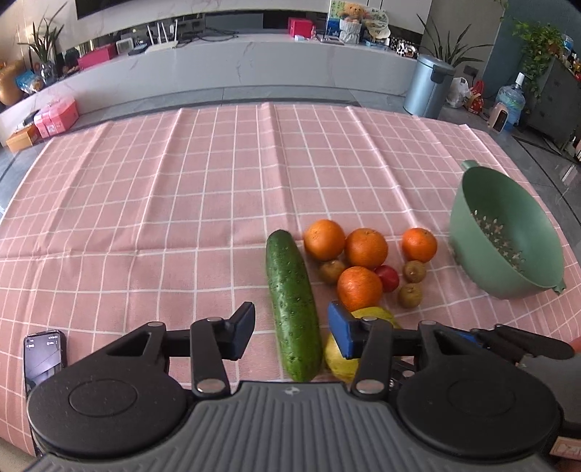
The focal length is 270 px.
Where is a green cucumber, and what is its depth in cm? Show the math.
Pixel: (292, 301)
Endpoints: (273, 309), (314, 302)
Size in the image = √((314 − 273)² + (309 − 302)²) = 42 px
True size ≈ 3.6 cm
Distance from the camera = focal length × true size ÷ size in the image = 270 × 3.6 ÷ 42 = 23.1 cm
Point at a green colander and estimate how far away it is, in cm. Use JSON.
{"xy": [503, 232], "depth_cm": 33.6}
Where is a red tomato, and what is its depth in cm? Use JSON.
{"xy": [387, 278], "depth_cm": 26.1}
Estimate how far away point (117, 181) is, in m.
0.340
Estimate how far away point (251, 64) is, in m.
1.332
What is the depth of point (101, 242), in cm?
27.5
